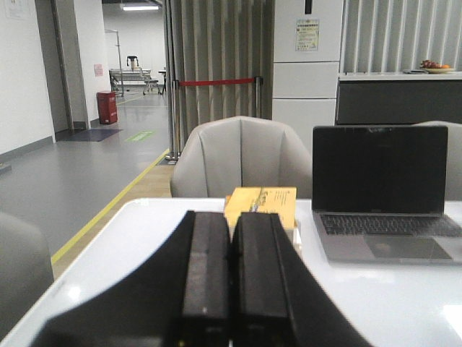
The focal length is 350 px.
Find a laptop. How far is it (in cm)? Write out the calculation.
Location: (379, 176)
Endpoints: (312, 194), (444, 194)
Size in the image = 444 - 312 = 132 px
Actual size ≈ 29.6 cm
Distance from the camera = focal length × actual size / size in the image = 350 × 29.6 / 132 = 78.5 cm
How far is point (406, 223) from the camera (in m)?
0.774
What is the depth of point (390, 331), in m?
0.488
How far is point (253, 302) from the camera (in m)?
0.074
